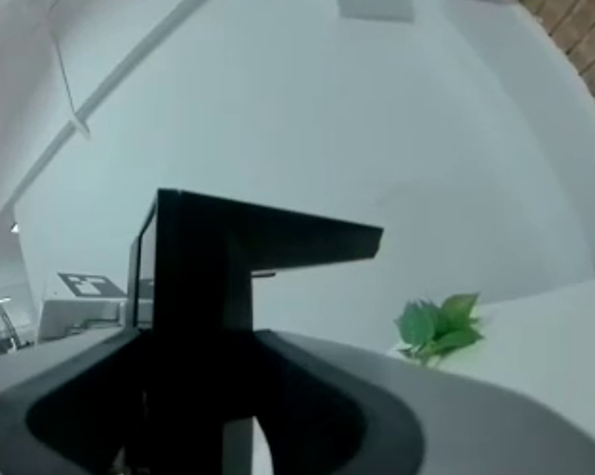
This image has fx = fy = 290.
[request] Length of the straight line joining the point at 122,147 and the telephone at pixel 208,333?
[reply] 130.2 cm
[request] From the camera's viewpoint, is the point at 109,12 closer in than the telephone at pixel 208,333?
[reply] no
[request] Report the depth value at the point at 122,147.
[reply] 107.3 cm
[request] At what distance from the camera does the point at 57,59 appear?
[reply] 109.4 cm
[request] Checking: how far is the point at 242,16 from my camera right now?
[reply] 89.7 cm
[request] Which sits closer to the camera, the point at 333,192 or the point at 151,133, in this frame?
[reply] the point at 333,192
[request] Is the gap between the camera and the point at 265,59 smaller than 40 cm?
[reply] no
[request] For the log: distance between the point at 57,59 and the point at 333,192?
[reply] 178.9 cm
